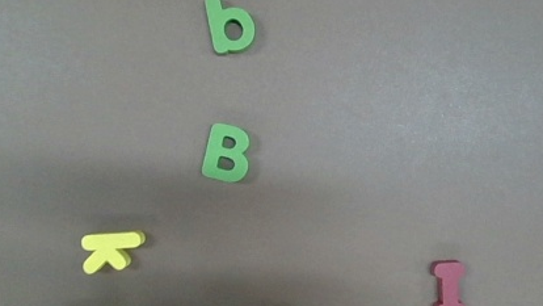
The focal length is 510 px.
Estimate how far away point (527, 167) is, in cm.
29.0
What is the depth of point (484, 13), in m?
0.29
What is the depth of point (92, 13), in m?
0.28
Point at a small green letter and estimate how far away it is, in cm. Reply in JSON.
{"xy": [219, 16], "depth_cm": 27.9}
